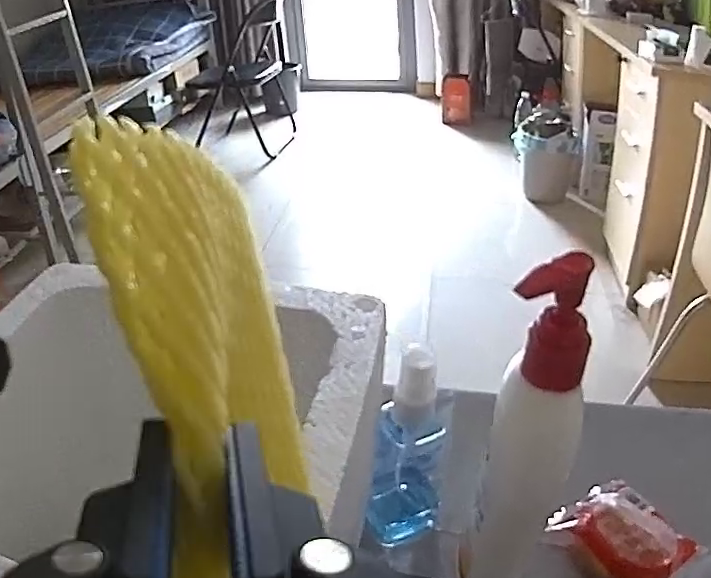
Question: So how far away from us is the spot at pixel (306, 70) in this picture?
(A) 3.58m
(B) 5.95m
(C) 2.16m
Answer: (A)

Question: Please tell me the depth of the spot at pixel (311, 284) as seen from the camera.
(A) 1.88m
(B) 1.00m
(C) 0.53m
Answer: (A)

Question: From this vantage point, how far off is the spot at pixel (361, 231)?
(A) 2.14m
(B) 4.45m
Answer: (A)

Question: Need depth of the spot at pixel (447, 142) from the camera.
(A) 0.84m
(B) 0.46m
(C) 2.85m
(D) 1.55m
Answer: (C)

